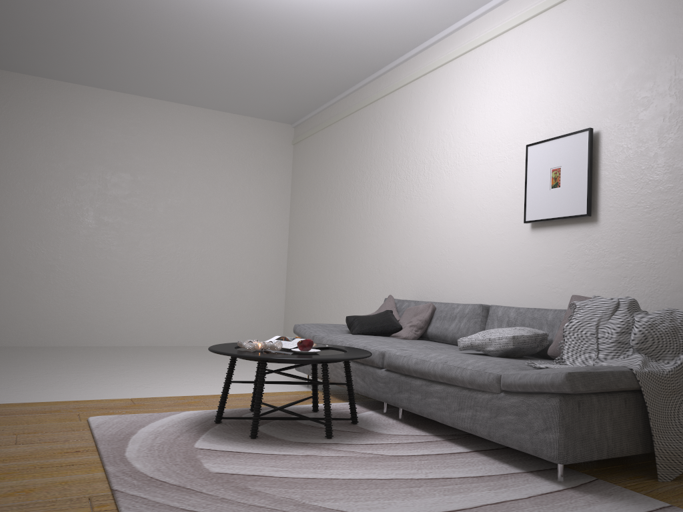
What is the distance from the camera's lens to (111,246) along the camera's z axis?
7413 millimetres

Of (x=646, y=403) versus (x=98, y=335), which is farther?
(x=98, y=335)

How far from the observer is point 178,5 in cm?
512

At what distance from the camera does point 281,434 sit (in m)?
3.17

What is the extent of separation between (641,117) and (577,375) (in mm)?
1884

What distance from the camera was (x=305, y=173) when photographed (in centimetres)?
815

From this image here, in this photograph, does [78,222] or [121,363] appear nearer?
[121,363]

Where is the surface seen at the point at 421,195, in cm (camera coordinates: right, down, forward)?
(53, -58, 559)

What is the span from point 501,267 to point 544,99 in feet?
4.20

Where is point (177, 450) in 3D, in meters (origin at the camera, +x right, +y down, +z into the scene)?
(-0.88, 0.91, 2.77)

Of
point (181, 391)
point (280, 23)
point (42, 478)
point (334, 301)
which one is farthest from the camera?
point (334, 301)

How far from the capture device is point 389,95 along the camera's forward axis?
627 cm

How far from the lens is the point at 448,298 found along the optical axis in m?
5.11

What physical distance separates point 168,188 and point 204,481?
604cm

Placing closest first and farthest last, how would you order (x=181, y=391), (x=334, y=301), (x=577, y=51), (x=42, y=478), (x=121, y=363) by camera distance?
1. (x=42, y=478)
2. (x=577, y=51)
3. (x=181, y=391)
4. (x=121, y=363)
5. (x=334, y=301)

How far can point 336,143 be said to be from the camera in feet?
24.1

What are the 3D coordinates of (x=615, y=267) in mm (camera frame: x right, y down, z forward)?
(1547, 64, 3644)

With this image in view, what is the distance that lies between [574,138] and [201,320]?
5617 millimetres

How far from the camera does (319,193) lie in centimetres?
768

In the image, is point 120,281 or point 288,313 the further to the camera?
point 288,313

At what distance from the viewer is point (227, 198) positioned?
814 centimetres

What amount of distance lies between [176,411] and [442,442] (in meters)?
1.68

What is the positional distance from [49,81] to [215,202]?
2427 millimetres
